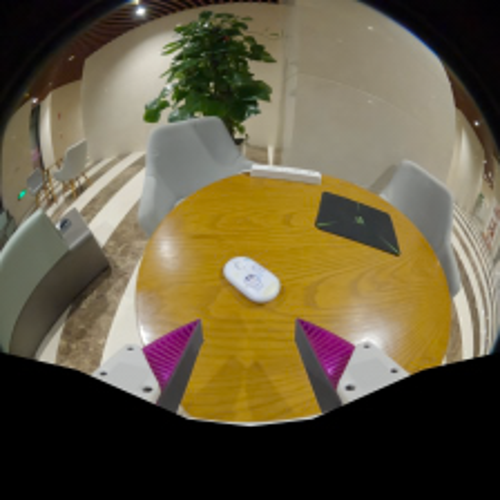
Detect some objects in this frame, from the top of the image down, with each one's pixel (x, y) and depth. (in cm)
1. gray chair: [184, 157], 100.9 cm
2. white rectangular box: [311, 177], 59.6 cm
3. black mouse pad: [338, 215], 48.7 cm
4. white computer mouse: [255, 282], 30.6 cm

